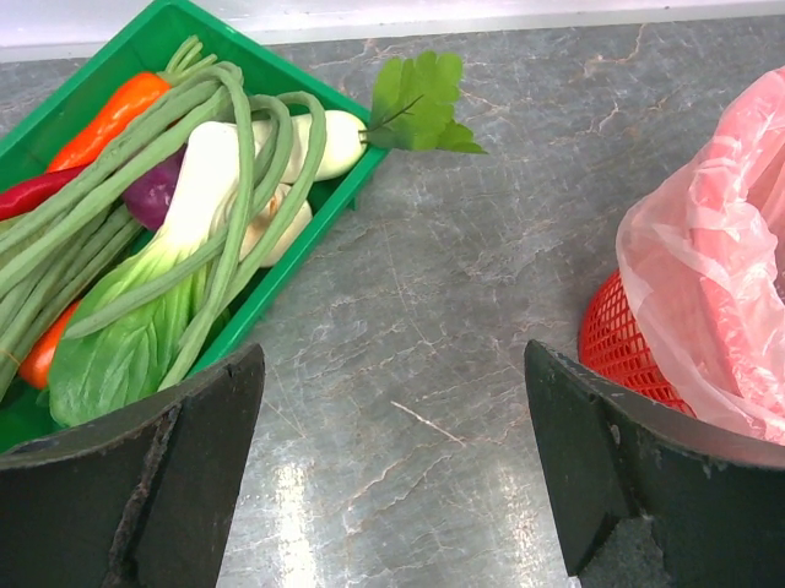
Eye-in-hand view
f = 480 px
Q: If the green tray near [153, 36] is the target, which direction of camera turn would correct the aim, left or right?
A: left
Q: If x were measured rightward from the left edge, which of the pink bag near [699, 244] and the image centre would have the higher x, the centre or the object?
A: the object
